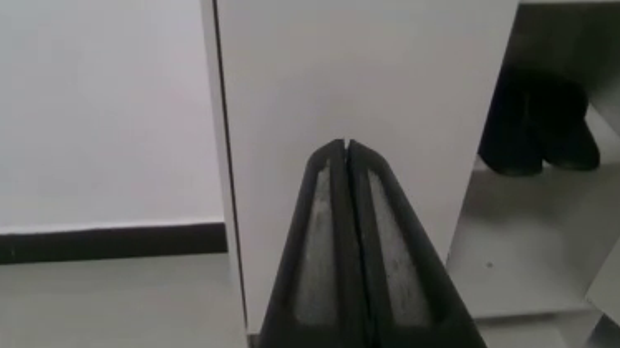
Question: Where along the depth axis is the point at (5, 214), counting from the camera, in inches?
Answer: 32.7 in or so.

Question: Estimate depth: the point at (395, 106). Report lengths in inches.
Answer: About 18.5 in from the camera.

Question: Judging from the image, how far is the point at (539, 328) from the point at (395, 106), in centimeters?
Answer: ~53.1 cm

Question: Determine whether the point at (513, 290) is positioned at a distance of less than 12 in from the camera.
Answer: No.

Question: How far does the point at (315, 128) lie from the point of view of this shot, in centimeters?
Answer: Estimated at 47.2 cm.

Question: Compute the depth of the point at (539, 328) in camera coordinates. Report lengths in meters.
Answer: It's about 0.821 m away.

